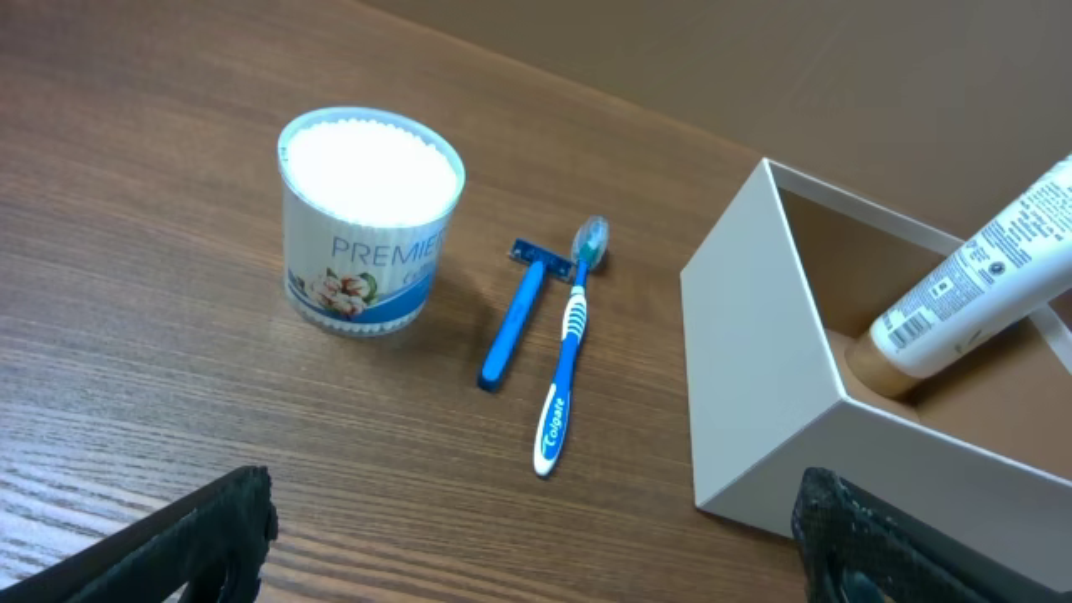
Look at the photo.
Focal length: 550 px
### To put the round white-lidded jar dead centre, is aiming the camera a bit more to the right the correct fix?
no

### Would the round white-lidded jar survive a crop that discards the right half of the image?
yes

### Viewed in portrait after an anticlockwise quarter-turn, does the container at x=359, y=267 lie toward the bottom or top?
bottom

